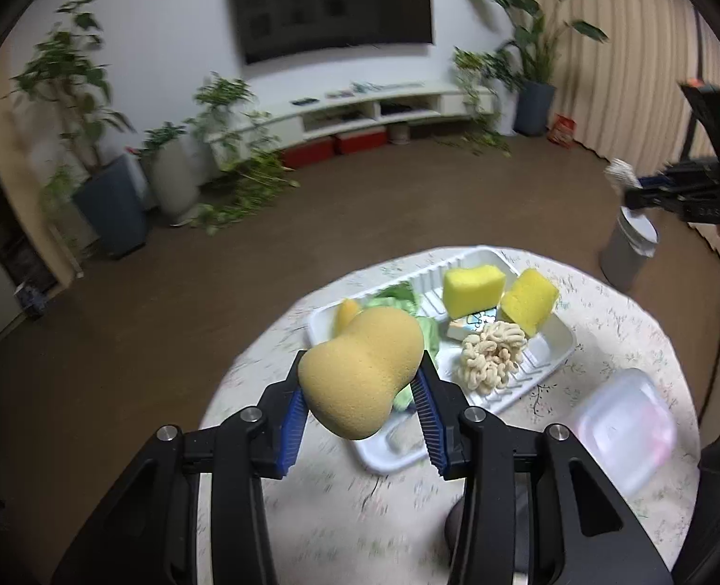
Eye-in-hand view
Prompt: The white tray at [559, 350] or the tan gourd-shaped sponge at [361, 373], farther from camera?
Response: The white tray.

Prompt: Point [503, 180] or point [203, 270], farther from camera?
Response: Point [503, 180].

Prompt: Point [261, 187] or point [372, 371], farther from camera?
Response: Point [261, 187].

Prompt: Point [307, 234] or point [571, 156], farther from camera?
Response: Point [571, 156].

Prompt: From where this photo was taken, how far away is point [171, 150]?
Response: About 112.2 cm.

